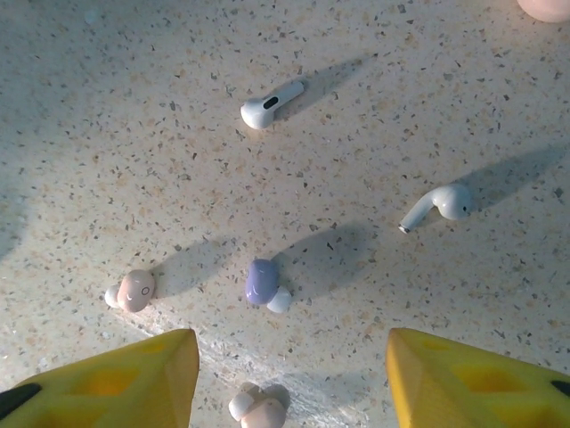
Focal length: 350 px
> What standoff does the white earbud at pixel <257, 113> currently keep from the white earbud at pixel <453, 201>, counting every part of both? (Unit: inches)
3.0
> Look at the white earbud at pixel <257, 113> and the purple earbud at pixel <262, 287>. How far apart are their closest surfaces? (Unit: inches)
2.4
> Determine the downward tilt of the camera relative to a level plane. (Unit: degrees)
81
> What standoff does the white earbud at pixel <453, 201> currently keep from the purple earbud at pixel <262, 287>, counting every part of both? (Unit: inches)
2.3
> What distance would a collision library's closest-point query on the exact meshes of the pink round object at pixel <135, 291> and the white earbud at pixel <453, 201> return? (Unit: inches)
4.8
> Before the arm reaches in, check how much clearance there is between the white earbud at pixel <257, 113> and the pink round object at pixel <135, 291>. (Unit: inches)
3.5
